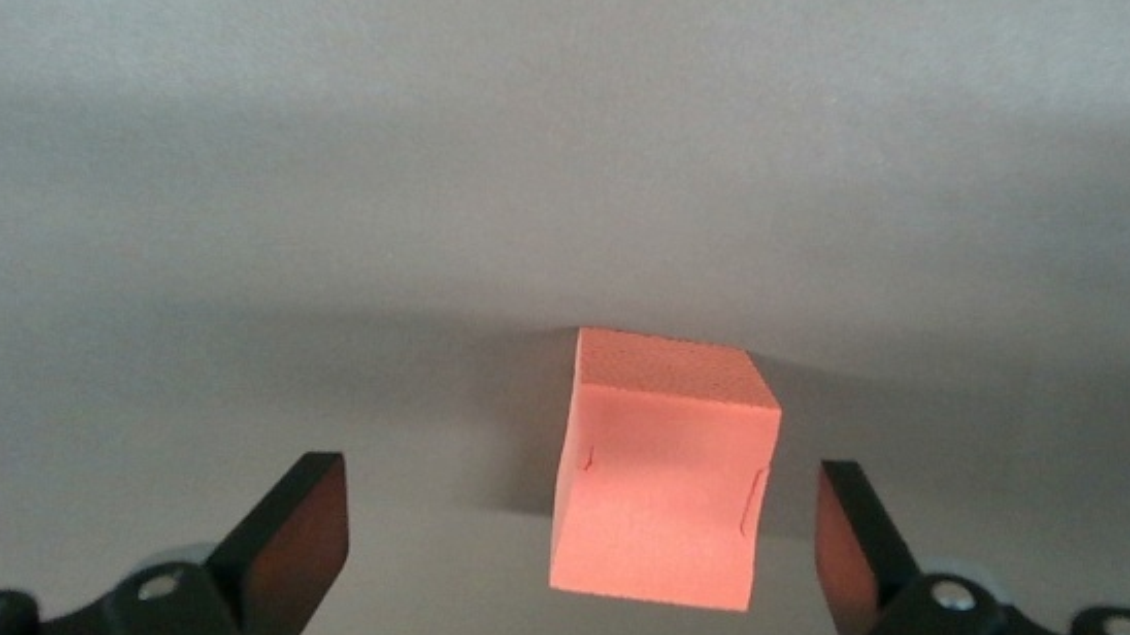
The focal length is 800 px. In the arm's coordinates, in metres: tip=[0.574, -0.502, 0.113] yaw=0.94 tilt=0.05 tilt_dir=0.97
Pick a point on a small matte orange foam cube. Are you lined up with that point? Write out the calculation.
Small matte orange foam cube: at (662, 469)
Where the gripper would land: (585, 421)
Offset right in the picture: about 0.020 m
Offset up in the picture: about -0.014 m
Picture right, in the arm's axes = (cos(yaw), sin(yaw)) = (cos(0.94), sin(0.94)) = (0.590, 0.808)
Picture up, in the arm's axes = (-sin(yaw), cos(yaw)) = (-0.808, 0.590)
Move = offset right * picture right + offset up * picture up = 0.020 * (0.590, 0.808) + (-0.014) * (-0.808, 0.590) = (0.023, 0.008) m
Goal = tip + move = (0.574, -0.502) + (0.023, 0.008) = (0.597, -0.494) m
Length of the move = sqrt(0.023^2 + 0.008^2) = 0.024 m
Lined up (within 0.02 m)? 0.024 >= 0.02, so no
